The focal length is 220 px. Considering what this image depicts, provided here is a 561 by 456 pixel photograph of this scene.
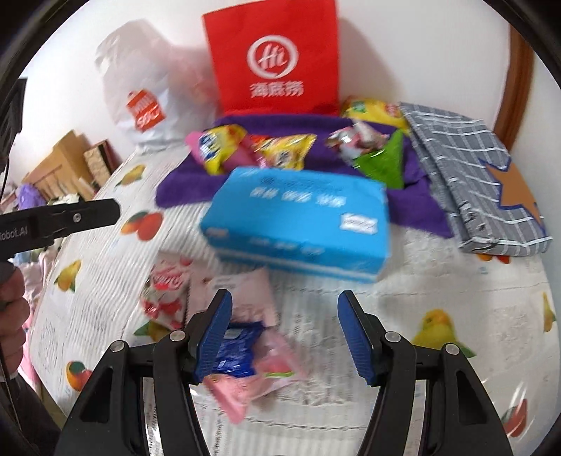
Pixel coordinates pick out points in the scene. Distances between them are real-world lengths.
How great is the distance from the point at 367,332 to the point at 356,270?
0.09 m

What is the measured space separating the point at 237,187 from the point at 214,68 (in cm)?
30.4

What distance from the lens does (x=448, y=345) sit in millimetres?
60

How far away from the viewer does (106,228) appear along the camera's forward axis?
0.27m

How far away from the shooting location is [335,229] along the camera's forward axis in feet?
0.51

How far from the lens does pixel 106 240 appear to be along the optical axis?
0.828 ft

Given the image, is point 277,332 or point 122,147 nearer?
point 277,332

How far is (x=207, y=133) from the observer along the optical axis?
0.25 m

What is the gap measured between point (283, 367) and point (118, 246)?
0.27 metres

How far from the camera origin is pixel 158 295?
173 millimetres

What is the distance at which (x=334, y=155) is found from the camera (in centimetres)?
30.0

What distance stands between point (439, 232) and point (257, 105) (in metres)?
0.37

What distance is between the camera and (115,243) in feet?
0.81

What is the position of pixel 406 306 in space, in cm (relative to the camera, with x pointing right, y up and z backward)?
(11.2, -6.2, -17.0)

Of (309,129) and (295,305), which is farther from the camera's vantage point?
(309,129)

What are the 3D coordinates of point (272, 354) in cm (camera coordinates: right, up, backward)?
(-0.9, -8.1, -13.8)

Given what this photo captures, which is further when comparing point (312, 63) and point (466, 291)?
point (312, 63)

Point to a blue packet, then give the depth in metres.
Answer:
(237, 347), 0.134 metres
